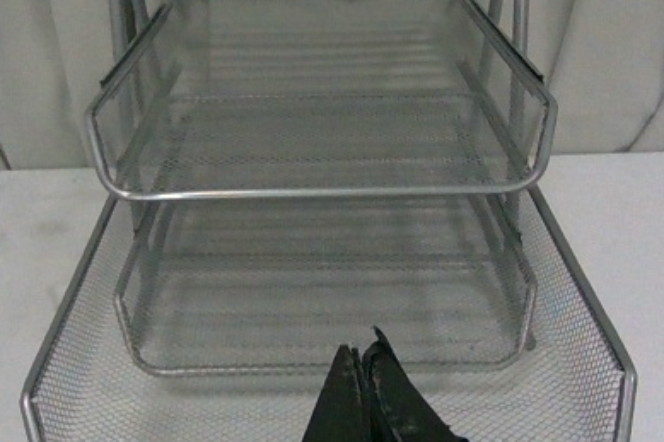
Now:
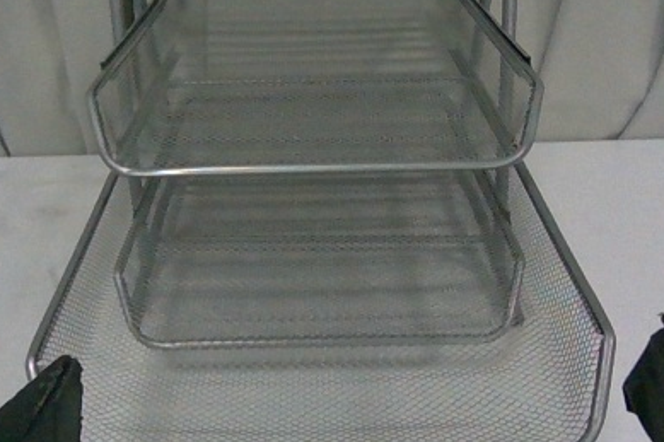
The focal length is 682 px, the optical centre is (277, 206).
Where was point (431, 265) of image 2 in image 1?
[439, 284]
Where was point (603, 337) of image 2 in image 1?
[623, 374]
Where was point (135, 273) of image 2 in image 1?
[135, 297]
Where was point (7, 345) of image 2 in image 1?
[5, 368]
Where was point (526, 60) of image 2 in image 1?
[539, 78]
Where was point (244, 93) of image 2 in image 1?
[248, 106]
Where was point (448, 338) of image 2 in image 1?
[457, 363]
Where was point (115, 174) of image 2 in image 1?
[115, 197]
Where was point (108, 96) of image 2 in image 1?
[107, 115]
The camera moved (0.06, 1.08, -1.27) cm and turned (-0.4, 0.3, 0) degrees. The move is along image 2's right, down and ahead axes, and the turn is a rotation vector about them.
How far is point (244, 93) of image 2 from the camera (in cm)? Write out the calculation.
Same point in image 1: (248, 106)
Lens distortion: small
Corrected for the turn = (248, 106) rotated by (0.4, -0.3, 0) degrees = (244, 101)
Shift in y = 101 − 93 = 8 px, too small to triangulate
Depth by eye ≈ 65.4 cm
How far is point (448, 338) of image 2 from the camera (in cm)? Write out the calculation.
Same point in image 1: (457, 363)
Lens distortion: small
Corrected for the turn = (457, 363) rotated by (0.4, -0.3, 0) degrees = (453, 358)
Shift in y = 358 − 338 = 20 px
Pixels from centre = 358 − 206 = 152 px
Depth = (focal length × move down − pixels from centre × move ahead) ÷ shift = (682 × 1.08 − 152 × (-1.27)) ÷ 20 = (736.56 − (-193.04)) ÷ 20 = 929.6 ÷ 20 = 46.5 cm
